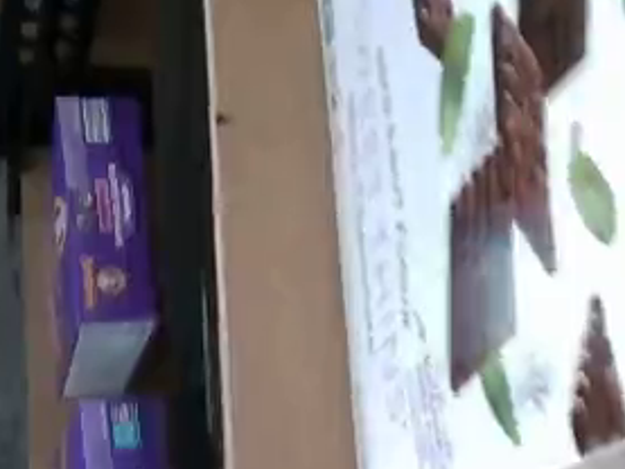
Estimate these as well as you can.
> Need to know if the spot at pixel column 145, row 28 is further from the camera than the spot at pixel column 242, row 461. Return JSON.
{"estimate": true}
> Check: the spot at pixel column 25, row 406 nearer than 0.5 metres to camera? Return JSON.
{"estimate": false}
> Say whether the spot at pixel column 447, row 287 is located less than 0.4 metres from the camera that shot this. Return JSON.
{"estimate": true}
